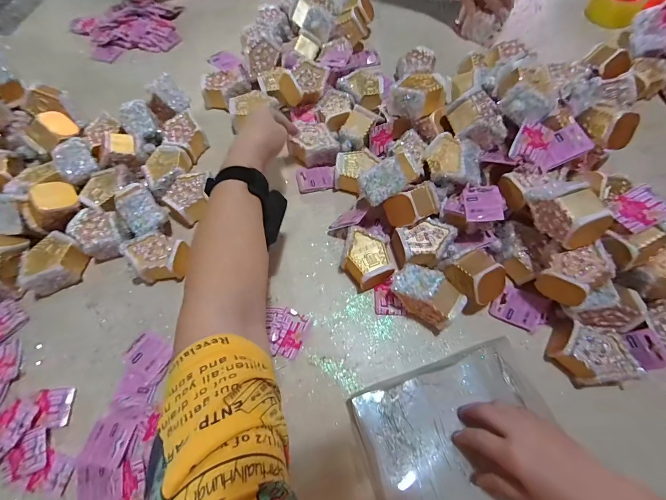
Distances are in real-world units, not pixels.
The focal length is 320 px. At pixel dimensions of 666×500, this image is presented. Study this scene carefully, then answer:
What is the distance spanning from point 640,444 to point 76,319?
2.550 ft

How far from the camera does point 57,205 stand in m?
0.439

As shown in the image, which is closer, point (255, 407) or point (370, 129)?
point (255, 407)

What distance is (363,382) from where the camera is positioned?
41.2cm

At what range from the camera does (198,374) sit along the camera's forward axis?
20.9 cm

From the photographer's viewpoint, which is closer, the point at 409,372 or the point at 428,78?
the point at 409,372

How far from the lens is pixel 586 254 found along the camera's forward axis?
38.4 cm

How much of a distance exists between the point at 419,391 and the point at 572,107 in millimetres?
474

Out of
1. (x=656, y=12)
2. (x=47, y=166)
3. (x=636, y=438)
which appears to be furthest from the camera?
(x=656, y=12)

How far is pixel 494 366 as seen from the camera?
1.369 ft

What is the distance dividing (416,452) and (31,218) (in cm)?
60.3

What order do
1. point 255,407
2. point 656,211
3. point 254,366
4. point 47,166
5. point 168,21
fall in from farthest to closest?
point 168,21 > point 47,166 > point 656,211 > point 254,366 > point 255,407

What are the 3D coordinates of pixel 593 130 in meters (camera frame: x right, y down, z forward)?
(0.373, -0.171, 0.466)

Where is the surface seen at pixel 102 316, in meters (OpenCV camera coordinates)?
(-0.328, 0.094, 0.443)

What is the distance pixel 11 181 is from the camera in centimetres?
46.3

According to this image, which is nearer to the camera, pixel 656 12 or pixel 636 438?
pixel 636 438

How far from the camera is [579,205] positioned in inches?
14.25

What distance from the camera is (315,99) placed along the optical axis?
550mm

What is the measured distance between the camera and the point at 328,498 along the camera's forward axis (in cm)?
35.9

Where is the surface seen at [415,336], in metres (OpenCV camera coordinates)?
(0.113, 0.118, 0.436)

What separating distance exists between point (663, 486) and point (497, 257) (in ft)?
1.101

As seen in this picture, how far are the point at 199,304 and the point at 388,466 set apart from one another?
0.297m

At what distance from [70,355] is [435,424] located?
486 millimetres
